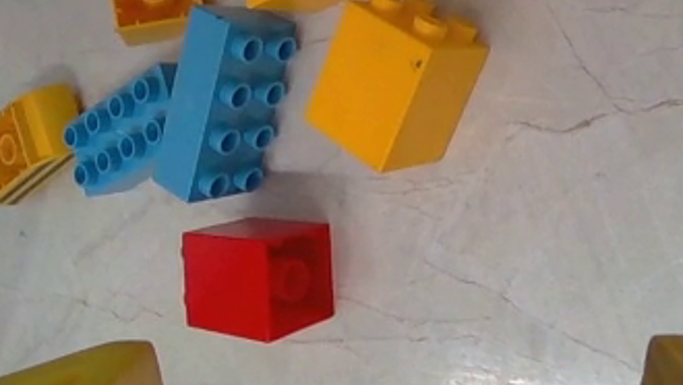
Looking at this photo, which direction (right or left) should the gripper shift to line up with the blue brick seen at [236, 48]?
Left.
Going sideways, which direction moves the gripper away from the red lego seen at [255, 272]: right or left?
Right.
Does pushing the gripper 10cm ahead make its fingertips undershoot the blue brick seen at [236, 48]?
Yes.
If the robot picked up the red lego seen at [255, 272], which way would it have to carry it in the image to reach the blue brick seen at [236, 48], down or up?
Up.
